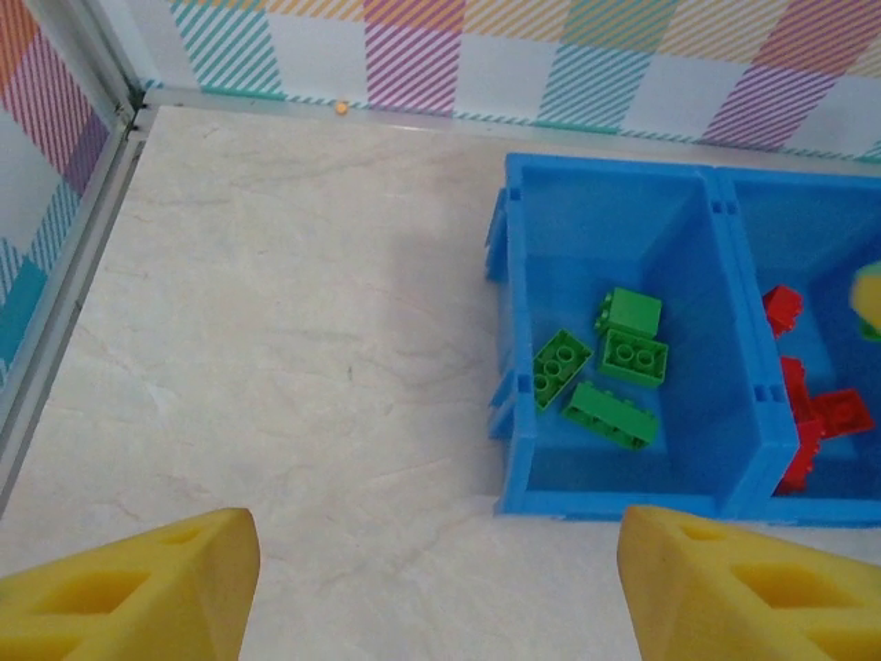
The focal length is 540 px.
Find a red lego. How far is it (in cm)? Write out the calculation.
Position in the image: (785, 306)
Edge pixels: (775, 286), (793, 328)
Size in pixels = sqrt((793 - 775)^2 + (328 - 286)^2) = 46 px
Physical size ≈ 3.4 cm
Distance from the camera = focal length * physical size / size in pixels = 540 * 3.4 / 46 = 39.9 cm
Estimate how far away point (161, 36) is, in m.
0.503
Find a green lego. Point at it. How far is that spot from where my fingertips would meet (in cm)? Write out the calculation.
Where the fingertips would meet: pixel (437, 536), depth ≈ 9.3 cm
Green lego: pixel (603, 413), depth ≈ 38.7 cm
Ahead = object depth - fingertip depth = 38.7 - 9.3 = 29.4 cm
Right of the fingertips ≈ 12.2 cm
Down from the fingertips ≈ 2.3 cm
Straight-line distance = sqrt(ahead^2 + right^2 + down^2) = sqrt(29.4^2 + 12.2^2 + 2.3^2) = 31.9 cm
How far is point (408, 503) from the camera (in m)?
0.387
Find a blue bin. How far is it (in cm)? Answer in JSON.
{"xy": [582, 227], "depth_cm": 43.7}
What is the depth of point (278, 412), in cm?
40.8
